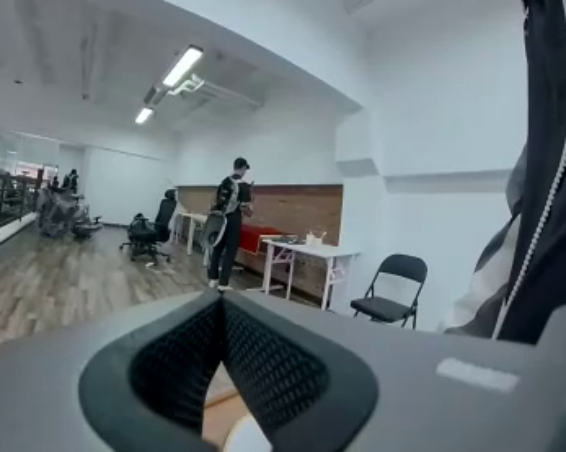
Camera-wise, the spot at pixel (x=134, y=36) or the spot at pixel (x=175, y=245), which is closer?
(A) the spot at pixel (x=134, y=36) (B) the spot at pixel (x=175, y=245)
(A) the spot at pixel (x=134, y=36)
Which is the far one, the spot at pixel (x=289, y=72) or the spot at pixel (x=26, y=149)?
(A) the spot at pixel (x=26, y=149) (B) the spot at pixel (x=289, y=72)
(A) the spot at pixel (x=26, y=149)
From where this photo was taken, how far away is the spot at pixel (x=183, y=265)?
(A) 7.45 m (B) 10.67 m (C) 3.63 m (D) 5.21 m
(C) 3.63 m
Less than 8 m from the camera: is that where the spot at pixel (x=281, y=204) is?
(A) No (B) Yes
(B) Yes
